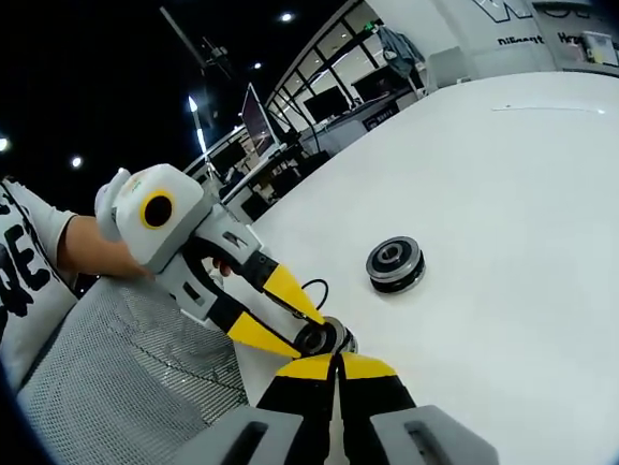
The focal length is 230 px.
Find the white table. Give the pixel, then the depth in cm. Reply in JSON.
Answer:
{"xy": [512, 220], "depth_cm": 12.0}

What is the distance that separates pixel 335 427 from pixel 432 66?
2.524m

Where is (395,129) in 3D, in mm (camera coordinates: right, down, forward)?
(225, -283, 540)

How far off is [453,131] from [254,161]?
3.922m

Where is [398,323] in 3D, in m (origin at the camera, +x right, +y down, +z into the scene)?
(0.056, 0.058, 0.128)

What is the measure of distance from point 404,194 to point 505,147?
0.155 metres

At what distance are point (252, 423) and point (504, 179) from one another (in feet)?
0.833

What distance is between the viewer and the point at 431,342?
10.3 cm

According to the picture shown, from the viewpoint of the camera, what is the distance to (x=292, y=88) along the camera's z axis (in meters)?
4.103

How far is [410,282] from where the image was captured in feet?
0.463

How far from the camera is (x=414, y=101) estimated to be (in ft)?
6.203

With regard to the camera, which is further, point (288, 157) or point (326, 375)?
point (288, 157)

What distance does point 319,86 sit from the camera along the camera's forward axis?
3697 mm

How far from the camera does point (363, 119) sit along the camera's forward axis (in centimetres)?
186.3

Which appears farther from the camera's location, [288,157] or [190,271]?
[288,157]

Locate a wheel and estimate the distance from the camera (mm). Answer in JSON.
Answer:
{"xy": [329, 335], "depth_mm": 130}

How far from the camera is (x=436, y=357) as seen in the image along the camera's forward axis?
0.094 metres

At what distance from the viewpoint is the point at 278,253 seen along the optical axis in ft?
1.115

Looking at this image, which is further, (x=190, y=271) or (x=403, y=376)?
(x=190, y=271)
